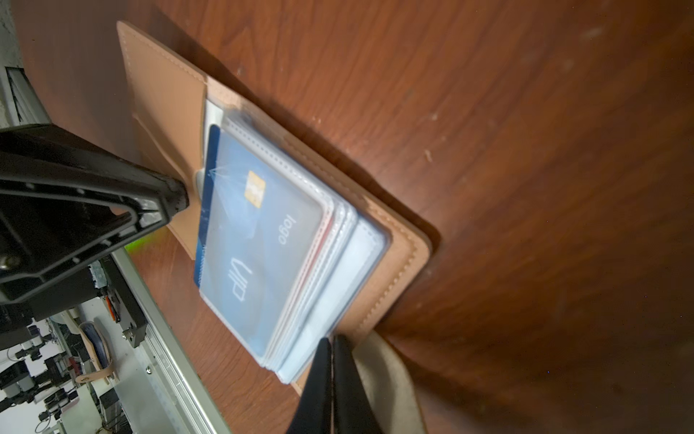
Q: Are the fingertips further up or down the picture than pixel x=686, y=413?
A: Up.
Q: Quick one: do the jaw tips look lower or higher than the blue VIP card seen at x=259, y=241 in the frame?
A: Lower.
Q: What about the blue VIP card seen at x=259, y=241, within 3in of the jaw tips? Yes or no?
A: Yes.
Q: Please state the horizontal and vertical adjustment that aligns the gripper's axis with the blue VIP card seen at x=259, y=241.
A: 1.1in to the left; 1.3in up.
